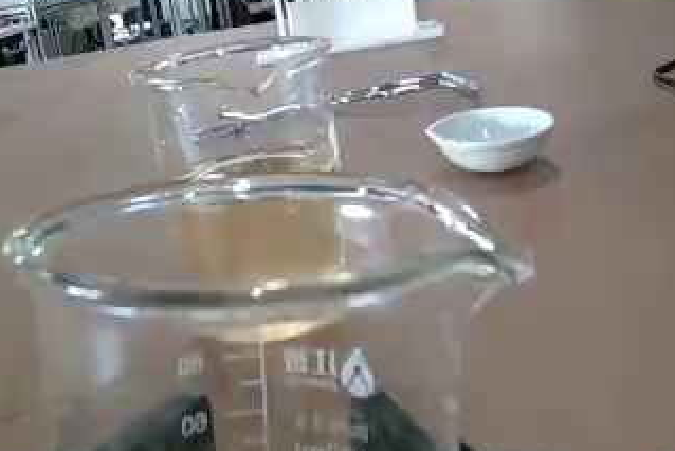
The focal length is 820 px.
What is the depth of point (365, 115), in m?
0.618
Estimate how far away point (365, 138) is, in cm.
55.5
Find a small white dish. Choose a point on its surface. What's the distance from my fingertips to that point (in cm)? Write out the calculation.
Where the fingertips would meet: at (292, 394), depth ≈ 15.6 cm
Small white dish: at (487, 140), depth ≈ 45.2 cm
Ahead = object depth - fingertip depth = 45.2 - 15.6 = 29.6 cm
Right of the fingertips ≈ 9.1 cm
Down from the fingertips ≈ -3.6 cm
Total distance = sqrt(ahead^2 + right^2 + down^2) = sqrt(29.6^2 + 9.1^2 + (-3.6)^2) = 31.2 cm
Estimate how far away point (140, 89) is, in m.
0.935
